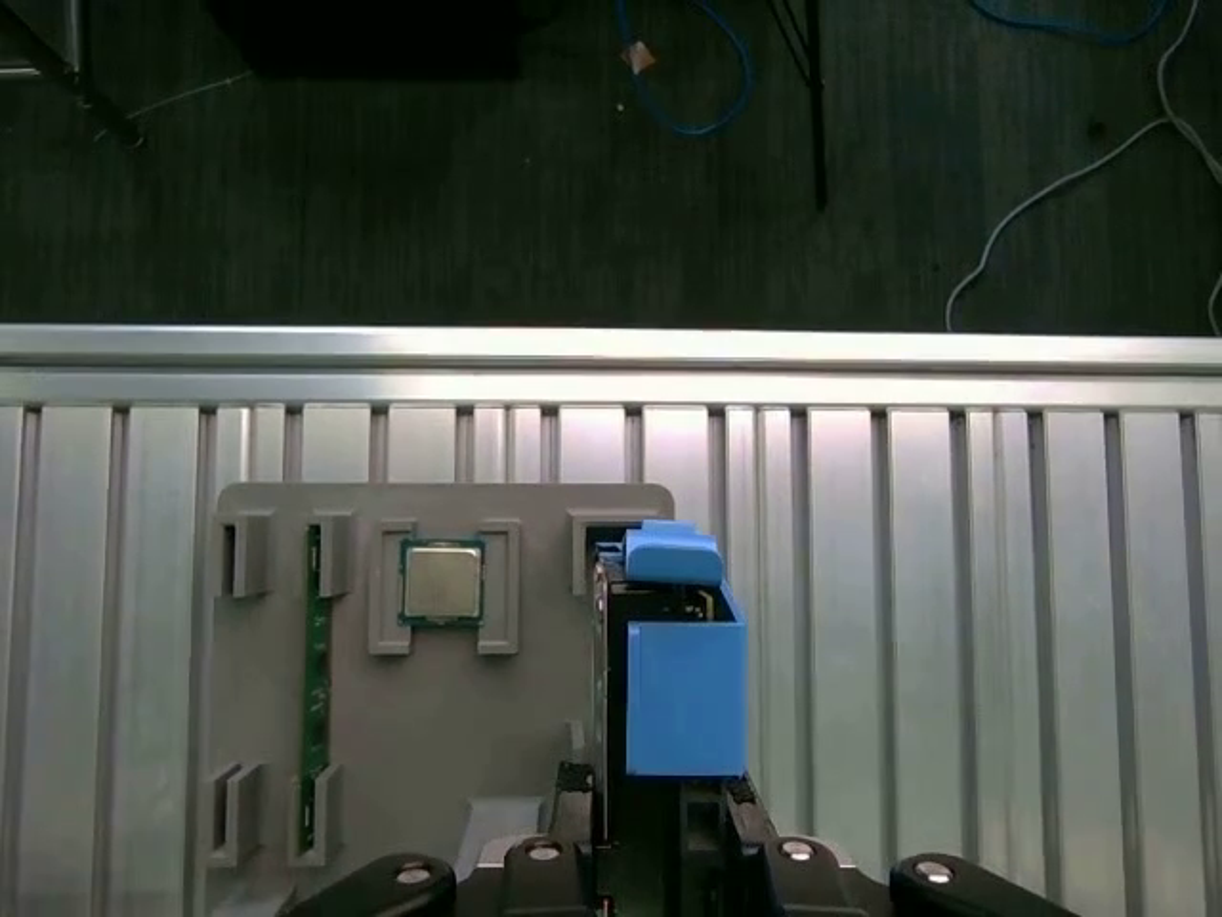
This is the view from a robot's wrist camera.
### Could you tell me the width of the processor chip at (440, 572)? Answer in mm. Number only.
35

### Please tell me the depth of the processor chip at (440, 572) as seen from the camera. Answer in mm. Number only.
329

